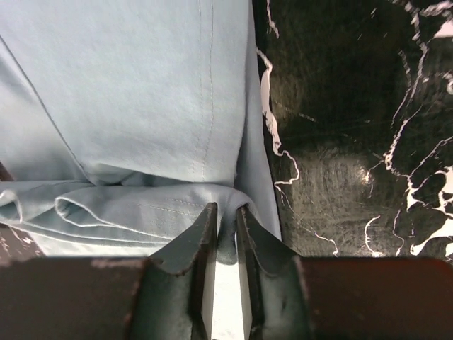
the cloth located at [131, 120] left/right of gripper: left
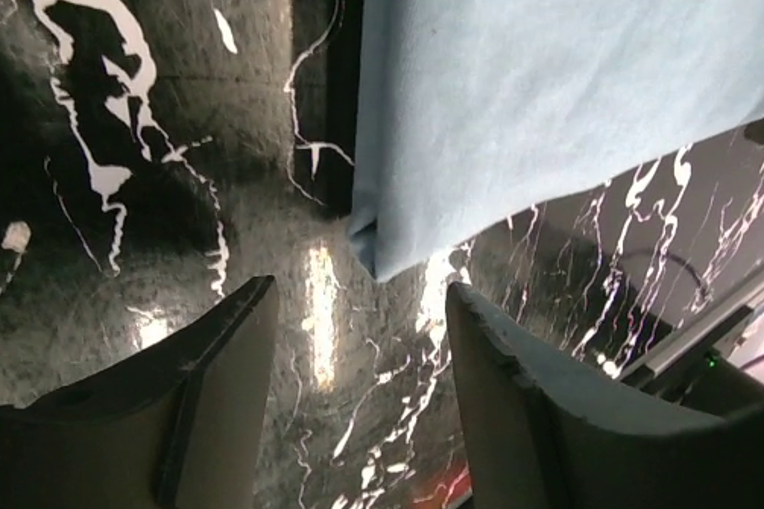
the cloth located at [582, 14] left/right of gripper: right
